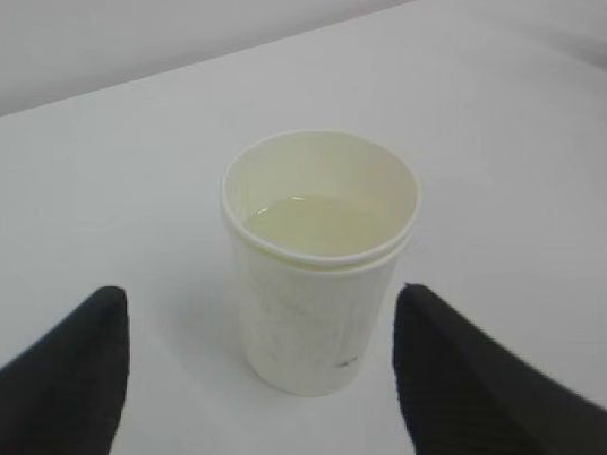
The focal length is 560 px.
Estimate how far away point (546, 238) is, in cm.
31.4
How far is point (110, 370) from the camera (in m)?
0.107
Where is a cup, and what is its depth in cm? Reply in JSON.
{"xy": [309, 303], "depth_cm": 18.6}
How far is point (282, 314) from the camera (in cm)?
19.5
